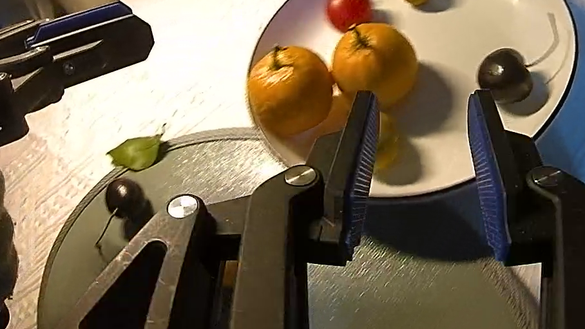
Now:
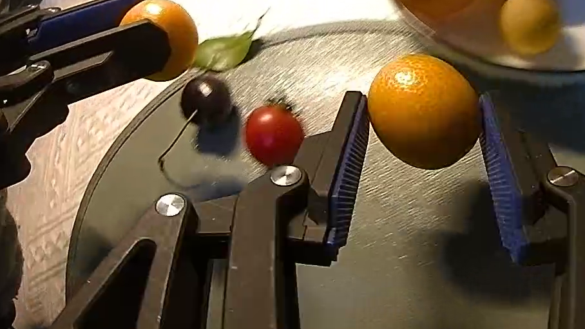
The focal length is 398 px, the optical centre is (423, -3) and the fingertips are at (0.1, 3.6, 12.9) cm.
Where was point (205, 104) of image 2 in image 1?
[123, 203]
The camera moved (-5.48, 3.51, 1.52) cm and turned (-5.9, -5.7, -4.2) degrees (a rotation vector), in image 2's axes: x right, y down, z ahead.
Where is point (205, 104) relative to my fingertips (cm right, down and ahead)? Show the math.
Match in image 1: (123, 203)
Lens distortion: too large to triangulate
Estimated depth: about 16.0 cm
Right of the camera: about -10.1 cm
Down from the camera: about 5.0 cm
From the fingertips = (right, down, depth) - fingertips = (-10.1, 5.0, 16.0) - (0.1, 3.6, 12.9) = (-10.2, 1.4, 3.1) cm
If I closed now, would that point be between the fingertips? no
